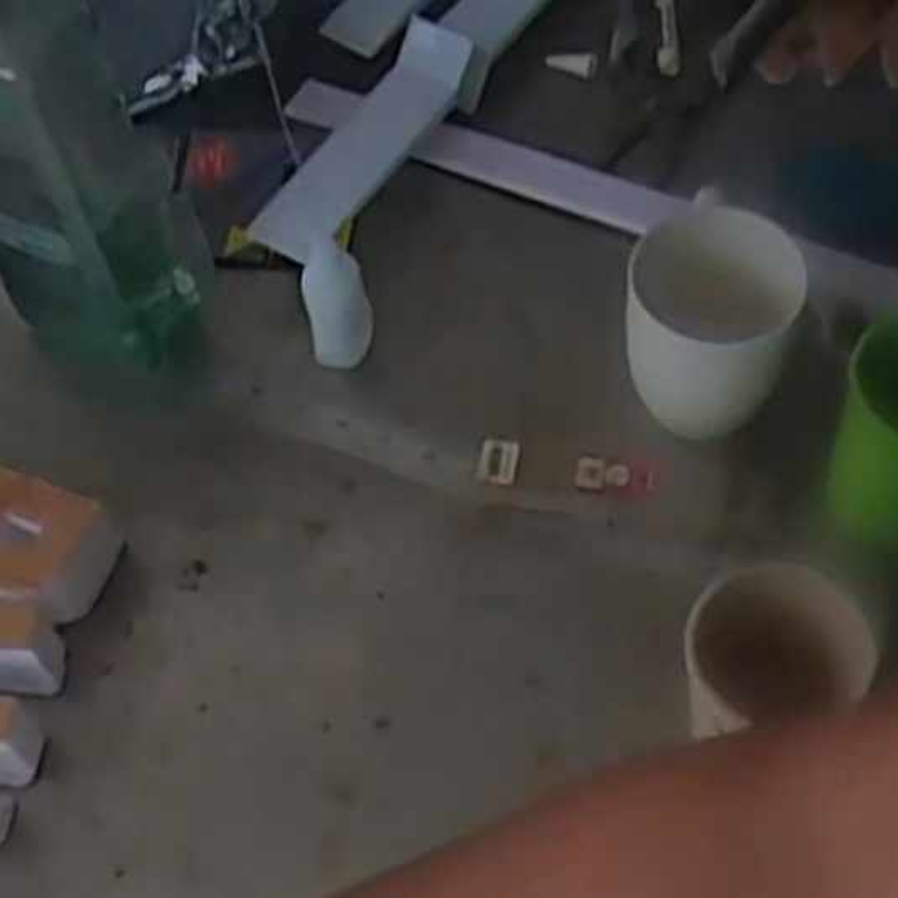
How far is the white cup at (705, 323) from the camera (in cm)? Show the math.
Endpoints: (711, 205), (711, 439)
Actual size ≈ 11.2 cm
Size in pixels = 439 - 205 = 234 px
Focal length ≈ 1350 px
Depth = focal length * actual size / size in pixels = 1350 * 11.2 / 234 = 64.6 cm
